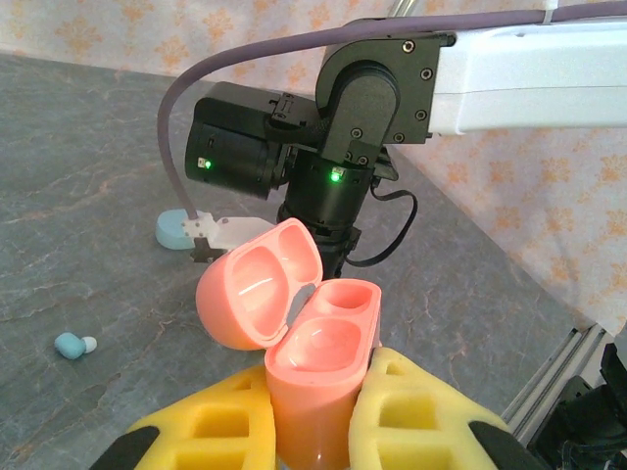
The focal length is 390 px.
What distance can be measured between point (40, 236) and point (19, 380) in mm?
137

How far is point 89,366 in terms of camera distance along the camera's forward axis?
0.29 meters

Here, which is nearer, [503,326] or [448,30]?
[448,30]

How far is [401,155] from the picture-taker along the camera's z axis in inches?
34.31

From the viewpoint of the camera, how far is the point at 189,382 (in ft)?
1.03

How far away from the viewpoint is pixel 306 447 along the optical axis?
0.08 metres

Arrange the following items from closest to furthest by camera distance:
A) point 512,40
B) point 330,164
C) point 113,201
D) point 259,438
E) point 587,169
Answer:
1. point 259,438
2. point 512,40
3. point 330,164
4. point 113,201
5. point 587,169

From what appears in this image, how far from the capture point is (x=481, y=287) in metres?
0.61

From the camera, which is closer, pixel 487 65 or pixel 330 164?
pixel 487 65

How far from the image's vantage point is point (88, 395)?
0.903 feet

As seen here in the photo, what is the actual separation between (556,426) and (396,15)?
849 millimetres

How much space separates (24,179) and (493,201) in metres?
0.79

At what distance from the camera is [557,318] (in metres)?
0.65

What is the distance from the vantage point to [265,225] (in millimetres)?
360

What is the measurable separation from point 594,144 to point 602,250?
18.8 cm

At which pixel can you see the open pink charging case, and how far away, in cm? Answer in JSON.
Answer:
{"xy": [318, 343], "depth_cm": 8.9}

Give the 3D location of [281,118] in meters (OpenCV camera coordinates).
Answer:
(-0.017, -0.072, 0.238)

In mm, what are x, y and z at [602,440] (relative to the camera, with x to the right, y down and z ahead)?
(325, 227, 425)
